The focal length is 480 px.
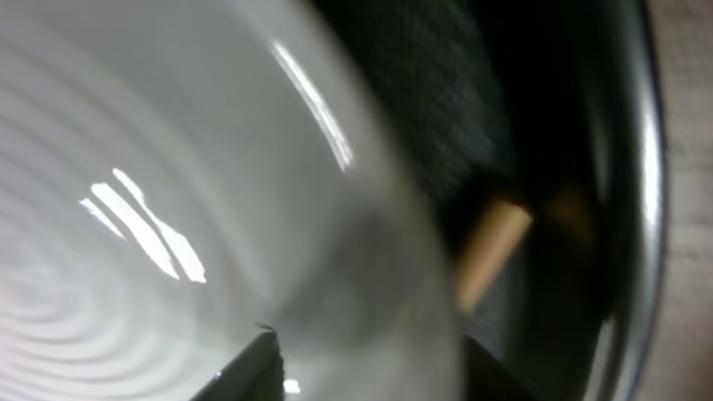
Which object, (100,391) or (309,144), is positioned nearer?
(309,144)

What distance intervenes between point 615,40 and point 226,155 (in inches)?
2.53

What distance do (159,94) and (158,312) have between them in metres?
0.052

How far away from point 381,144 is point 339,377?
0.059 m

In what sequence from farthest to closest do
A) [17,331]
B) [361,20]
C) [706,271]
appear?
[17,331] > [706,271] > [361,20]

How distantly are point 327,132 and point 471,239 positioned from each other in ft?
0.105

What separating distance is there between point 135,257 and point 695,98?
0.108 meters

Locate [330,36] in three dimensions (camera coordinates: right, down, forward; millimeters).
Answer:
(-4, -26, 74)

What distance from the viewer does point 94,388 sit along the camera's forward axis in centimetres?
12.7

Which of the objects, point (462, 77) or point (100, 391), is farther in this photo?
point (100, 391)

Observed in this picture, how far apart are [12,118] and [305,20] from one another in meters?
0.059

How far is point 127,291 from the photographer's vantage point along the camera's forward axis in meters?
0.108

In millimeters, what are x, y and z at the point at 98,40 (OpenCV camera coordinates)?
(-43, -26, 79)

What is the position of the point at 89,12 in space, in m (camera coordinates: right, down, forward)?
(-0.043, -0.030, 0.076)

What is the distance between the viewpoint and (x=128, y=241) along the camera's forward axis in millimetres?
101

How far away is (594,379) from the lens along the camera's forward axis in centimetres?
8.8

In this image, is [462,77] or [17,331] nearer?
[462,77]

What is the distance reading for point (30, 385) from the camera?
0.424 ft

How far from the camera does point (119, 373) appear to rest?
0.401 feet

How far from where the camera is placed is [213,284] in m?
0.104

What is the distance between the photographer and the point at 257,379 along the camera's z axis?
75 millimetres

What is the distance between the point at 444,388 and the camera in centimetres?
11.1

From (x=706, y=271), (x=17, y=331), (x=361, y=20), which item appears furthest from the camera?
(x=17, y=331)
